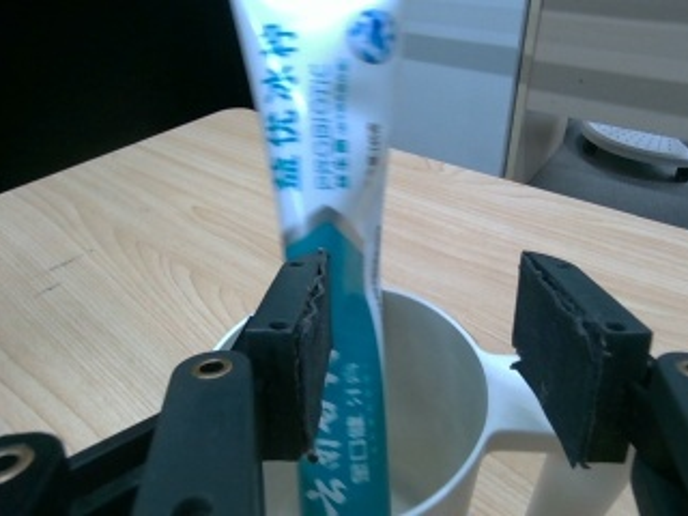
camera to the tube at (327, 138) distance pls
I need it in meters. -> 0.116 meters or so.
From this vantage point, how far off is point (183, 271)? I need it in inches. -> Roughly 12.8 inches.
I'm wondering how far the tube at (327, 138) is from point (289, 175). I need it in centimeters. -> Looks like 2.1 centimeters.
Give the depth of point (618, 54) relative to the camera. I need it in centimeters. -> It's roughly 107.9 centimeters from the lens.
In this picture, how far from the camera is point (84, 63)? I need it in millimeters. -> It's about 1075 millimeters away.
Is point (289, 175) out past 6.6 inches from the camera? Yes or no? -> No
